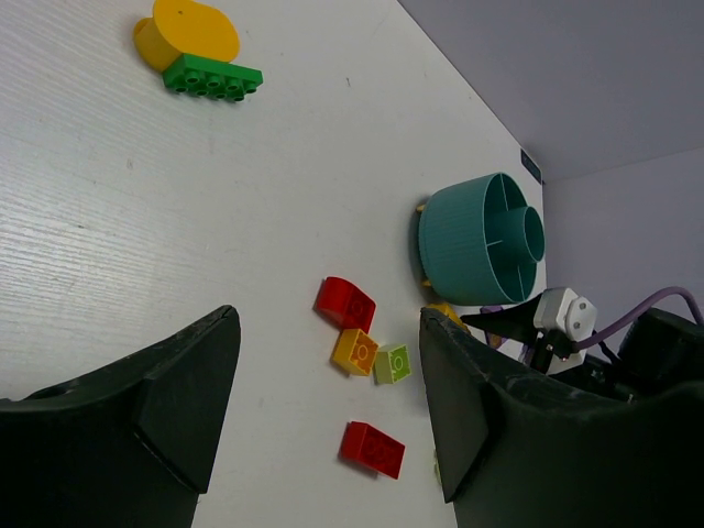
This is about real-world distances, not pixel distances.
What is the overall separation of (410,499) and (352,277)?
0.24 m

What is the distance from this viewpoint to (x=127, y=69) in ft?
0.92

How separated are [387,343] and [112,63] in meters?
0.33

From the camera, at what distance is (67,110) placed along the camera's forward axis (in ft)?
0.82

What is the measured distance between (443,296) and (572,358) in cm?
14.5

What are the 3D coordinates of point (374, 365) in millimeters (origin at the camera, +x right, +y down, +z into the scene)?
(30, 96, 425)

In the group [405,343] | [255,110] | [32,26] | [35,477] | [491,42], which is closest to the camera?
[35,477]

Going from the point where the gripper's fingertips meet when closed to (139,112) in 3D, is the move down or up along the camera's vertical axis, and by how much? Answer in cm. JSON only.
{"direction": "up", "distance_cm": 11.9}

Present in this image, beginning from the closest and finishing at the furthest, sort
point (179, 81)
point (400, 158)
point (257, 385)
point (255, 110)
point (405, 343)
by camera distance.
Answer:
point (179, 81)
point (257, 385)
point (255, 110)
point (405, 343)
point (400, 158)

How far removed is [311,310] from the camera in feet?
1.23

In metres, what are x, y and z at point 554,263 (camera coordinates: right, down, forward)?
(0.439, -0.010, 0.893)

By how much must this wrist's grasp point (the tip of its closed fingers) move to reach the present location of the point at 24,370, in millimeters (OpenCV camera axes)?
(-160, 36, 72)

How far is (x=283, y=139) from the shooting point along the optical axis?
37.4 centimetres

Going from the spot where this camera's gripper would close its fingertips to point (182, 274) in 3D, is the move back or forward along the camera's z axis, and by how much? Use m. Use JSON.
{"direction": "forward", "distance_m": 0.142}

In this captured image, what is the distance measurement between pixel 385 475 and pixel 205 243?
0.929 feet

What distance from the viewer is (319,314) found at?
380mm

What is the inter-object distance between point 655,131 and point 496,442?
891 millimetres

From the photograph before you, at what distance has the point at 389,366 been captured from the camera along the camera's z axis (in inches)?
16.21

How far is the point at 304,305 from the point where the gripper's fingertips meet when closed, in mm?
221

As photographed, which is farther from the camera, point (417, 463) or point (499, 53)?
point (499, 53)

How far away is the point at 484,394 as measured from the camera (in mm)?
79

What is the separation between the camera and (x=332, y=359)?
15.14 inches

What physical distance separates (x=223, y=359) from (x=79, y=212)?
178 mm

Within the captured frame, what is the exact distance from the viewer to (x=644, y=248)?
79.4 cm

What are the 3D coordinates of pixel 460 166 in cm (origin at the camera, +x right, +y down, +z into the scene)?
(16.7, -14.6, 61.8)

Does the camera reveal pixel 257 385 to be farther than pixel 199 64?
Yes
